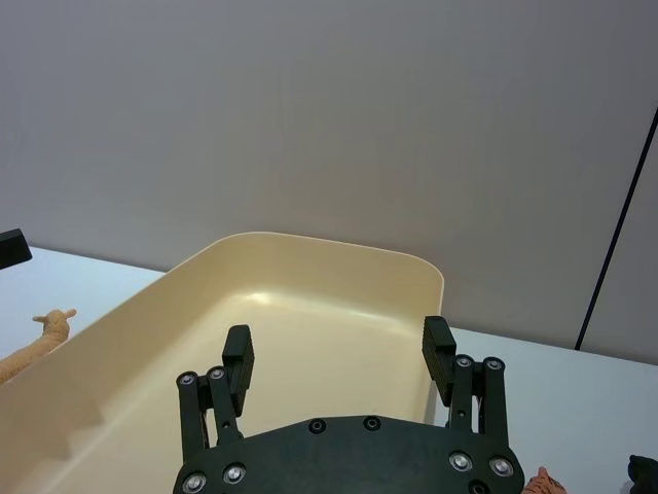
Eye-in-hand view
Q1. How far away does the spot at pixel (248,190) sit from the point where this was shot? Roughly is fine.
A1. Roughly 46 cm

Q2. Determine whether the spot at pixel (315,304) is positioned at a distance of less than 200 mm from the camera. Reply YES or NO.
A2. NO

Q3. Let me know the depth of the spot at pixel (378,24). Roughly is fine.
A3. Roughly 34 cm

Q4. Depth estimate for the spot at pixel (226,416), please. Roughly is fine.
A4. Roughly 13 cm

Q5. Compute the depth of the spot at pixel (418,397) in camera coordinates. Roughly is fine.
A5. Roughly 34 cm

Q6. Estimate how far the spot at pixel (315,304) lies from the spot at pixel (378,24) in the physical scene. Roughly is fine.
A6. Roughly 29 cm

